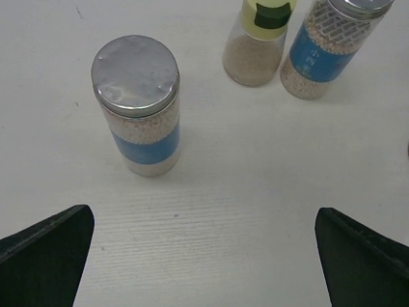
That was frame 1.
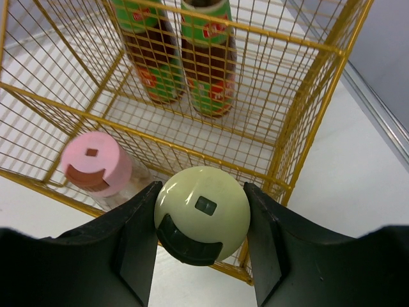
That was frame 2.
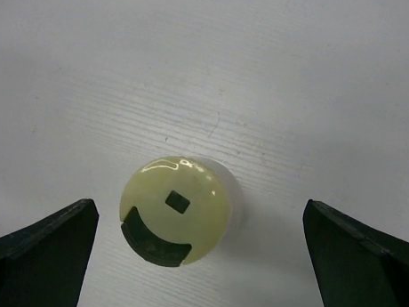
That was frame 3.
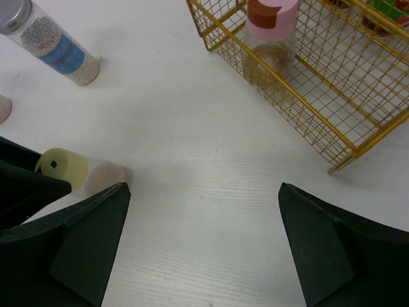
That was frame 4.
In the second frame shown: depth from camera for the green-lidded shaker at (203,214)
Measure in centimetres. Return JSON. {"result_cm": 11.8}
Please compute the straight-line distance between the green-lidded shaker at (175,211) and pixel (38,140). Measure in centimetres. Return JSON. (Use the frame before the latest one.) {"result_cm": 17.0}
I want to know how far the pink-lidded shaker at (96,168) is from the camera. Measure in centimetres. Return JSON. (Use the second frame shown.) {"result_cm": 18.7}
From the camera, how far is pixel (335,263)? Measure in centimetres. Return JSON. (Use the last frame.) {"result_cm": 8.2}
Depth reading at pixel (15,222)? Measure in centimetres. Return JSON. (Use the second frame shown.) {"result_cm": 32.5}
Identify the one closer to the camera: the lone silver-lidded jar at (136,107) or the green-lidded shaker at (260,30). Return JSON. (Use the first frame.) {"result": "lone silver-lidded jar"}
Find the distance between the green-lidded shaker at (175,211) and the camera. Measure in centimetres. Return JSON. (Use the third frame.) {"result_cm": 14.5}
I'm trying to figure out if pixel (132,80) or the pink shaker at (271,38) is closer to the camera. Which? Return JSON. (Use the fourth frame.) {"result": "pink shaker at (271,38)"}
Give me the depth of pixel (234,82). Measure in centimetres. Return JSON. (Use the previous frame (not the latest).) {"result_cm": 25.6}
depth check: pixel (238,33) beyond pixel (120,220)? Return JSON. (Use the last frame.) {"result": true}
